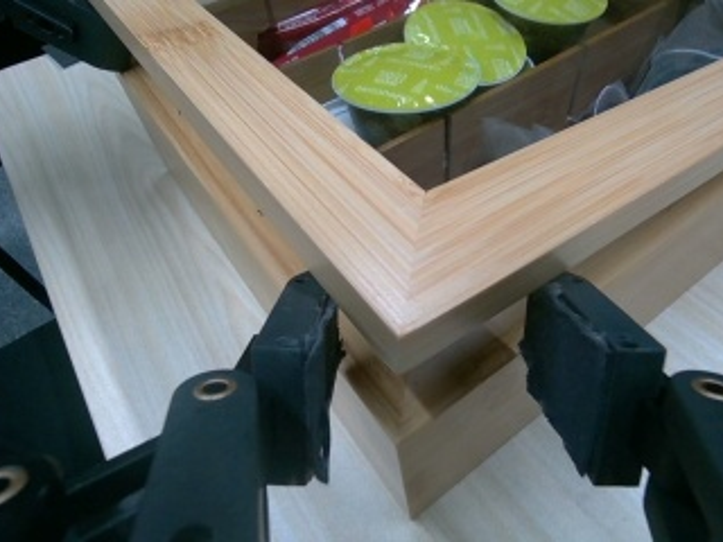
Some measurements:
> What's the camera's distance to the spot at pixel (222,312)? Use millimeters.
~221 millimeters
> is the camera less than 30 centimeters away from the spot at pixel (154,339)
yes
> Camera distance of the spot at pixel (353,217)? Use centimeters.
~8 centimeters
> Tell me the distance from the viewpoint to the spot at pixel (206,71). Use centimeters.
~12 centimeters
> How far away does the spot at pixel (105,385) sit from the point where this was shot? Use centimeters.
~21 centimeters
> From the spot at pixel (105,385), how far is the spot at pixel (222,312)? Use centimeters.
~5 centimeters
